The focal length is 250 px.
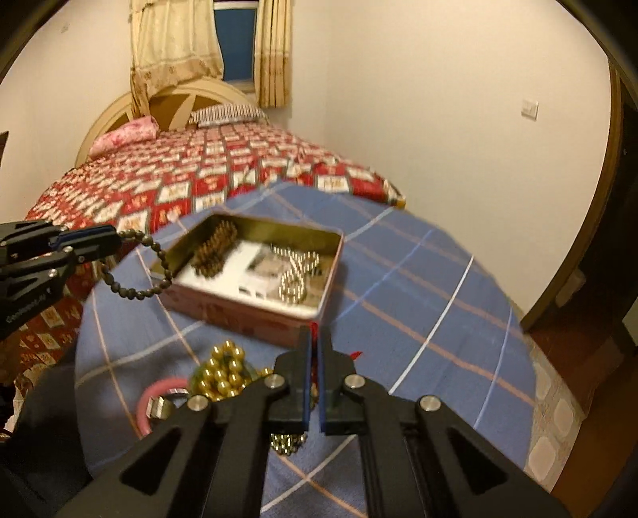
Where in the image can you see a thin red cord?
(354, 354)

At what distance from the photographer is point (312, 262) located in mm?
325

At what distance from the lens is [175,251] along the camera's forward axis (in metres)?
0.276

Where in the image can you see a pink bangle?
(142, 403)

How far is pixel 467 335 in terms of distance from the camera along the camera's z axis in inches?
9.34

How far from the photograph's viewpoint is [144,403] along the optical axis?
140 mm

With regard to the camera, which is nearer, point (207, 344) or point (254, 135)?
point (207, 344)

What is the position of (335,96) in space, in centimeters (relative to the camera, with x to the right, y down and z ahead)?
(23.7, -170.1, 191.9)

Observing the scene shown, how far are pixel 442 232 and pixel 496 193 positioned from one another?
959 mm

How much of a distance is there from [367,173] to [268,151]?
0.371 metres

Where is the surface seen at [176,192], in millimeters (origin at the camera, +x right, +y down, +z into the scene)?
(-317, -187, 492)

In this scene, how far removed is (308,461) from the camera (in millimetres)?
145

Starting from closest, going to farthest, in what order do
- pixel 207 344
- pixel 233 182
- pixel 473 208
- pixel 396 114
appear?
pixel 207 344
pixel 233 182
pixel 473 208
pixel 396 114

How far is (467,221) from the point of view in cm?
118.3

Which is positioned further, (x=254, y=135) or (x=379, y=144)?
(x=379, y=144)

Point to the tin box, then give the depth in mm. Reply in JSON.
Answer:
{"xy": [239, 318], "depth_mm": 222}

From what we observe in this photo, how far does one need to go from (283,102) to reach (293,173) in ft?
6.336

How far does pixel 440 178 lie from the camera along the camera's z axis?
127.2cm

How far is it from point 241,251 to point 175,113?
216.7 cm

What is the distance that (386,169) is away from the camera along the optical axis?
1.691m
